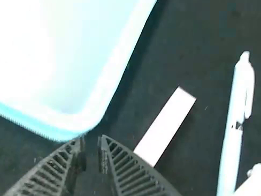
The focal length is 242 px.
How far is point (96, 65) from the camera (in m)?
0.20
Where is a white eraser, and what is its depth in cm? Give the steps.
Position in the image: (164, 125)
Edge pixels: (155, 119), (175, 133)
Apparent span = sqrt((175 - 155)^2 + (133 - 119)^2) = 24 px
True span: about 1.8 cm
Distance = focal length * true span / apparent span = 242 * 1.8 / 24 = 18.2 cm
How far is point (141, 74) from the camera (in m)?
0.20
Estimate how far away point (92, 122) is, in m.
0.17
